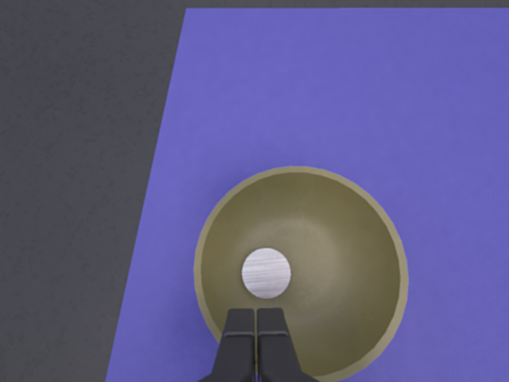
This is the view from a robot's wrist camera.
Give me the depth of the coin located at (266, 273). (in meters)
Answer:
roughly 0.13 m
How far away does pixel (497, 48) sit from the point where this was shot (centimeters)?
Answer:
roughly 17 cm
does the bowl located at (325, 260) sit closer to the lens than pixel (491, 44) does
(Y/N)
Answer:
Y
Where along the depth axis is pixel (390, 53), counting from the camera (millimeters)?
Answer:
roughly 174 mm
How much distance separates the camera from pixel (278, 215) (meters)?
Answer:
roughly 0.14 m
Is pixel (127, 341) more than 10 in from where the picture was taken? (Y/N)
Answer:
N
